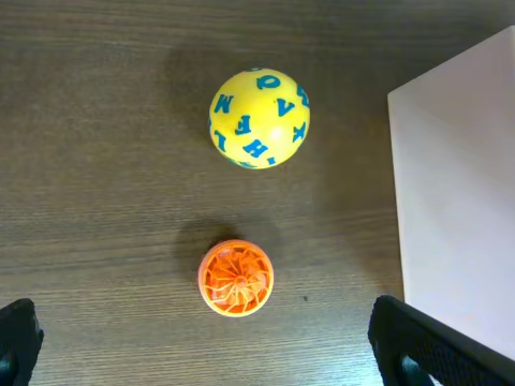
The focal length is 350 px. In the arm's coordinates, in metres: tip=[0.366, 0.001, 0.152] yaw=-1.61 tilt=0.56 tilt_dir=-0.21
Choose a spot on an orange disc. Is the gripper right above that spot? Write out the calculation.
Orange disc: at (236, 271)
Going straight down, the gripper lands at: (183, 260)
Error right in the image ≈ 0.034 m
Error up in the image ≈ -0.005 m
Image right, in the arm's axes = (cos(yaw), sin(yaw)) = (cos(-1.61), sin(-1.61)) = (-0.039, -0.999)
Image up, in the arm's axes = (-sin(yaw), cos(yaw)) = (0.999, -0.039)
Move = error right · image right + error up · image up = 0.034 · (-0.039, -0.999) + (-0.005) · (0.999, -0.039) = (-0.006, -0.034) m
Target = tip + move = (0.366, 0.001) + (-0.006, -0.034) = (0.360, -0.033) m
Length of the move = √((-0.006)² + (-0.034)²) = 0.035 m
Lined up (within 0.02 m)? 0.035 ≥ 0.02, so no
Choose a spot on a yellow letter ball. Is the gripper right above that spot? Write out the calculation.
Yellow letter ball: at (261, 103)
Going straight down, the gripper lands at: (183, 260)
Error right in the image ≈ 0.041 m
Error up in the image ≈ 0.098 m
Image right, in the arm's axes = (cos(yaw), sin(yaw)) = (cos(-1.61), sin(-1.61)) = (-0.039, -0.999)
Image up, in the arm's axes = (-sin(yaw), cos(yaw)) = (0.999, -0.039)
Move = error right · image right + error up · image up = 0.041 · (-0.039, -0.999) + 0.098 · (0.999, -0.039) = (0.096, -0.045) m
Target = tip + move = (0.366, 0.001) + (0.096, -0.045) = (0.462, -0.044) m
Length of the move = √(0.096² + (-0.045)²) = 0.106 m
Lined up (within 0.02 m)? 0.106 ≥ 0.02, so no
